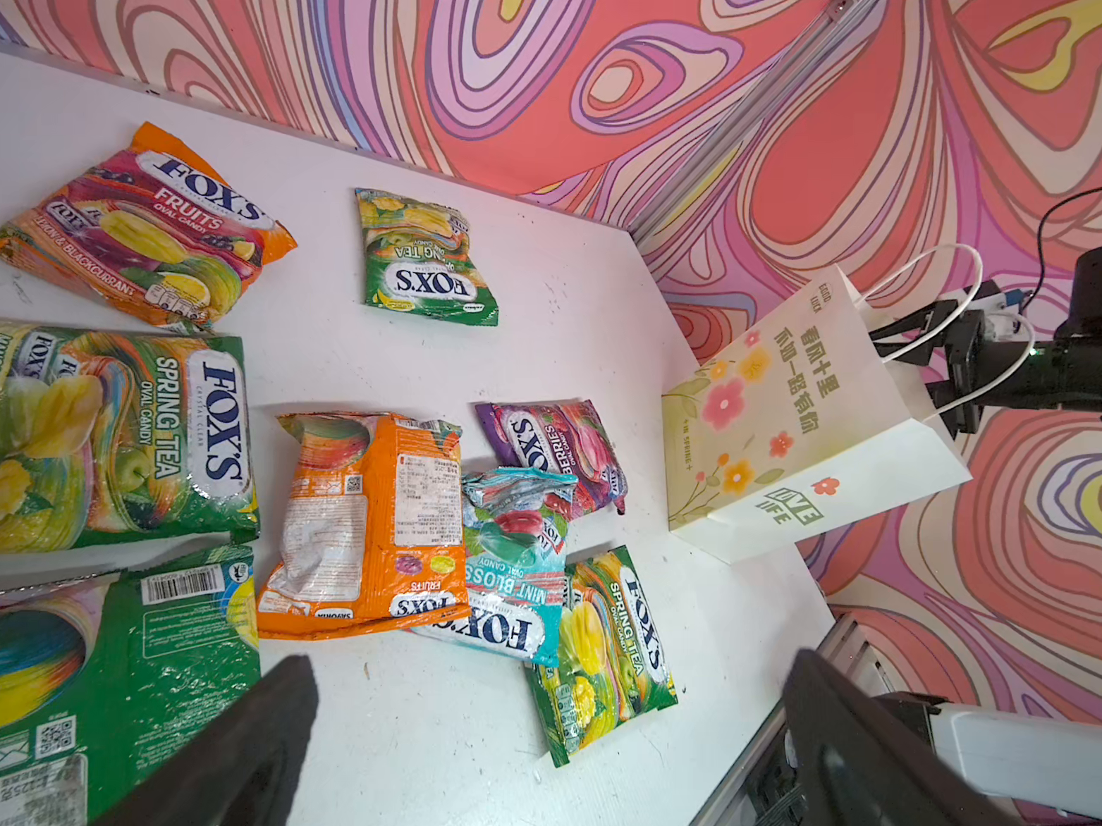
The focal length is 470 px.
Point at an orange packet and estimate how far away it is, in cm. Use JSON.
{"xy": [371, 571], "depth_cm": 30.6}
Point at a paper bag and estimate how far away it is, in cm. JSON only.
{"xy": [799, 442], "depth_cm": 46.8}
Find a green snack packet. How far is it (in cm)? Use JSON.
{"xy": [422, 277], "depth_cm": 47.0}
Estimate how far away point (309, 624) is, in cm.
29.1
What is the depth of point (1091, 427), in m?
0.550
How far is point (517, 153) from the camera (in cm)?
69.2
